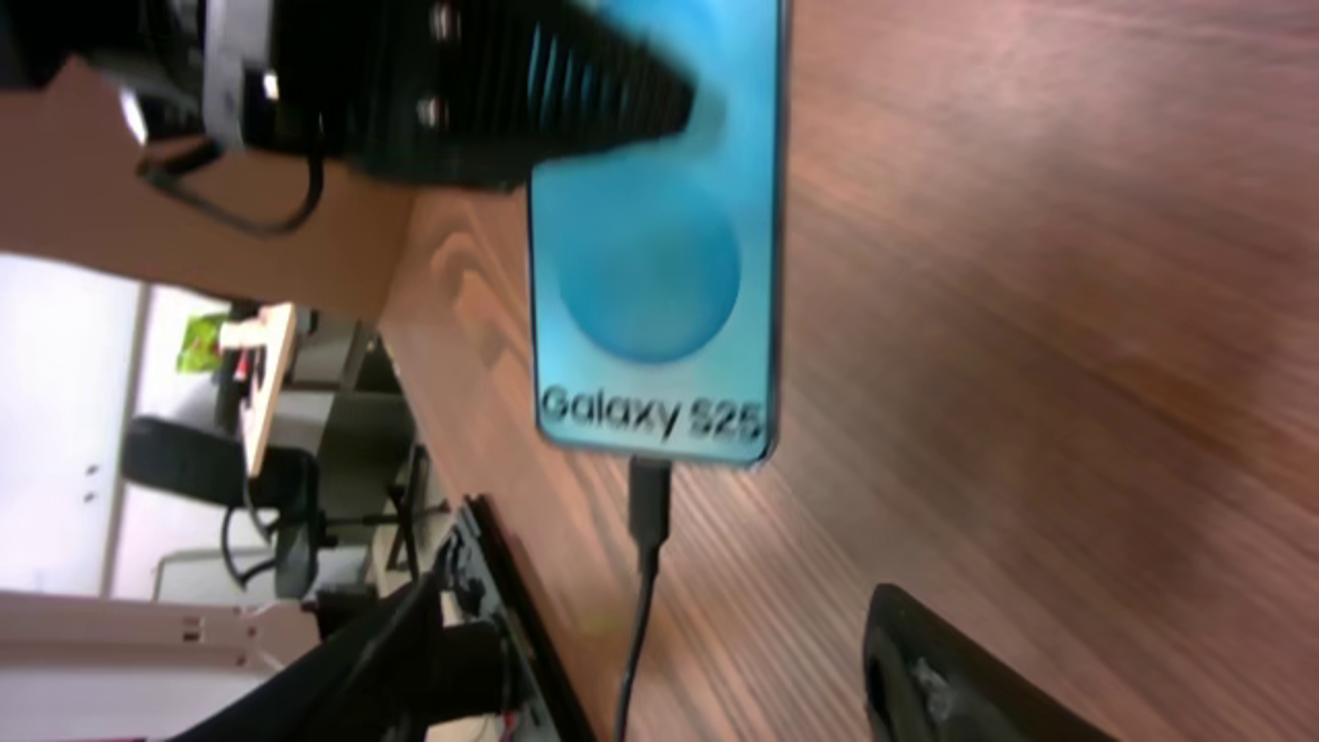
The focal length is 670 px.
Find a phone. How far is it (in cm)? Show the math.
Position in the image: (656, 213)
Edge pixels: (529, 226), (781, 233)
Size in the image = √((781 − 529)² + (233 − 226)²) = 252 px
Physical size ≈ 6.6 cm
Depth = focal length × physical size ÷ size in the image = 670 × 6.6 ÷ 252 = 17.5 cm
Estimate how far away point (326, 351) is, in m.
2.306
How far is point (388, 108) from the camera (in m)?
0.160
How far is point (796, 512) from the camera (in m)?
0.322
